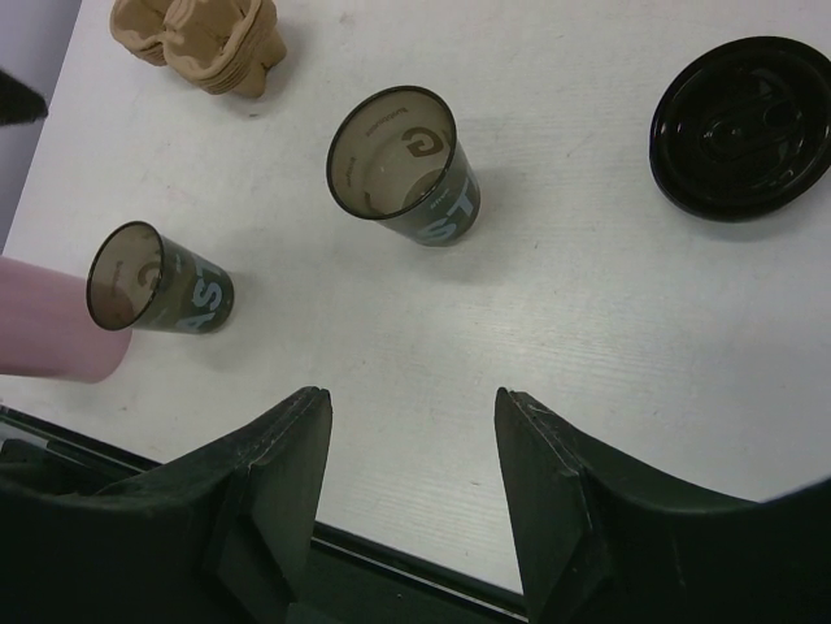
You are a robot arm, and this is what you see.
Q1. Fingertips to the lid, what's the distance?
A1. 25.2 centimeters.

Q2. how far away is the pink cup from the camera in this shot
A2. 45.4 centimeters.

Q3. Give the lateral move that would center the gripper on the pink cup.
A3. Left: 32.3 centimeters.

